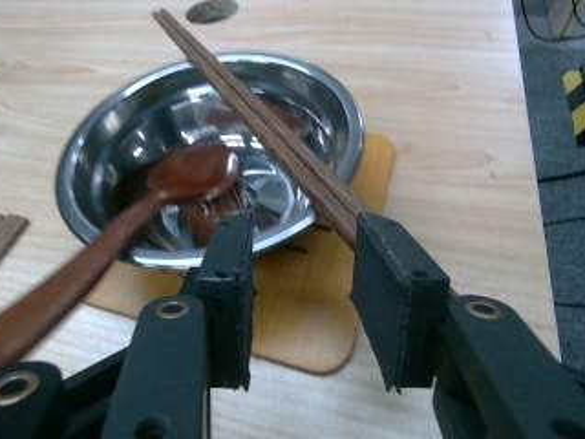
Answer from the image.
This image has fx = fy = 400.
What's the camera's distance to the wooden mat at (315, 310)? 17.1 centimetres.
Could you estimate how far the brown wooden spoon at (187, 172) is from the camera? 19.9 centimetres.
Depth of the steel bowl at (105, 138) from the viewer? 19.2 centimetres.
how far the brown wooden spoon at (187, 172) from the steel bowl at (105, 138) 4.4 centimetres.
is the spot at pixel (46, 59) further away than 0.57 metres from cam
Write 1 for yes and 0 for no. 0
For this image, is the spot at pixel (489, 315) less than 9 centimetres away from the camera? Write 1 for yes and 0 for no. 1
